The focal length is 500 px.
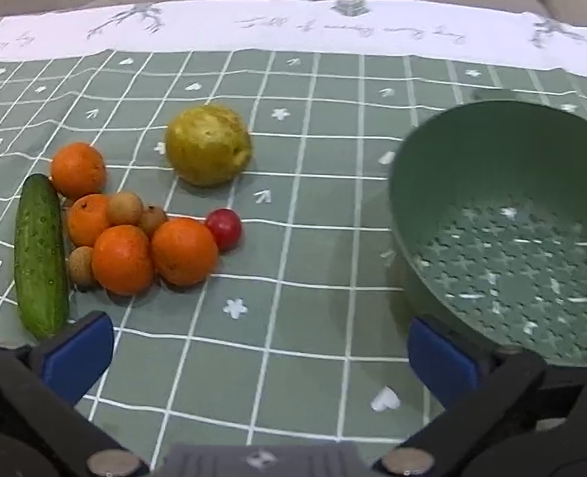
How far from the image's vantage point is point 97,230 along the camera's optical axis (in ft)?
1.066

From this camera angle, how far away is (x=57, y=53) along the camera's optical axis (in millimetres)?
556

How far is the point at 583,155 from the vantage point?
30.2 cm

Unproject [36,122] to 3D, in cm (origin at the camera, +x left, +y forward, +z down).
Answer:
(25.8, 44.6, -11.4)

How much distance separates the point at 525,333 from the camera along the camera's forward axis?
0.288 meters

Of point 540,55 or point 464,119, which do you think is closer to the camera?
point 464,119

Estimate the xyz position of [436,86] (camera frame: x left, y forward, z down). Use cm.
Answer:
(-14.1, 45.9, -14.6)

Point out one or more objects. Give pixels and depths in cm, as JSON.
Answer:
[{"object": "green colander", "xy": [544, 231], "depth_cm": 33.4}]

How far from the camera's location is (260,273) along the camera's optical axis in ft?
1.077

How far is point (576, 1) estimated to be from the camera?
616mm

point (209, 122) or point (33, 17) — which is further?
point (33, 17)

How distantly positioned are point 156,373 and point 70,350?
0.190 metres

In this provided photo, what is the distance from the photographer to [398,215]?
0.954ft

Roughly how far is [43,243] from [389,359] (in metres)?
0.236

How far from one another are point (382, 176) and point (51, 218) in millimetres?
250

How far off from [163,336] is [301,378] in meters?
0.089

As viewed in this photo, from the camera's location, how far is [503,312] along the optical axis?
0.979 feet

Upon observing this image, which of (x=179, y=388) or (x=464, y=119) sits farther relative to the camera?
(x=464, y=119)
